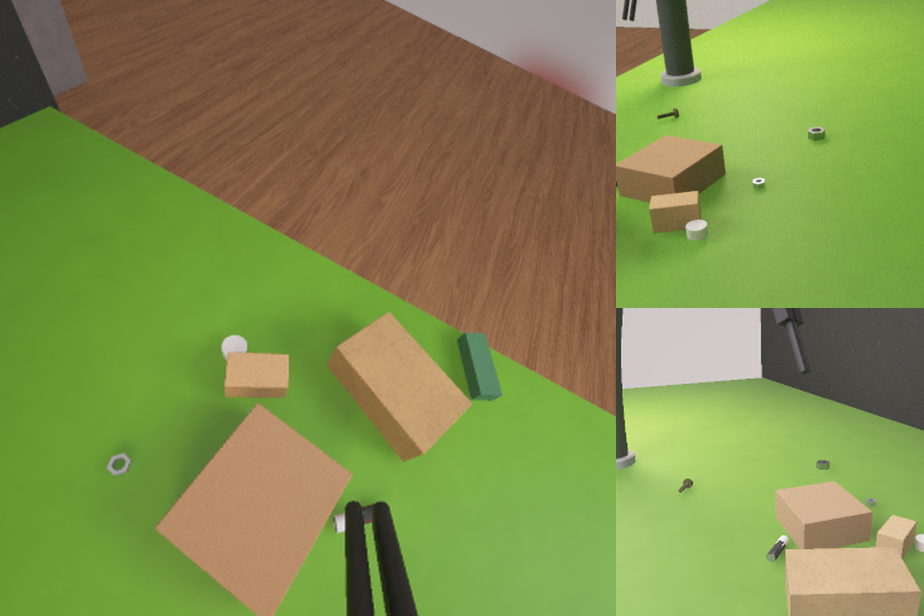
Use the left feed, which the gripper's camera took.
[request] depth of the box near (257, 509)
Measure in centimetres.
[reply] 28.9 cm.
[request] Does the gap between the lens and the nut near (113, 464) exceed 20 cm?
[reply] Yes.
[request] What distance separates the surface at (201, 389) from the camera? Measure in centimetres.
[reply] 38.1 cm.
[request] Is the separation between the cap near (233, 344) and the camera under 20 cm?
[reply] No.
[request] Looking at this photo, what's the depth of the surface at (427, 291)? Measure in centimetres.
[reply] 170.0 cm.
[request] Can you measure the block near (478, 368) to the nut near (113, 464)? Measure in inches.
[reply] 15.7 in.
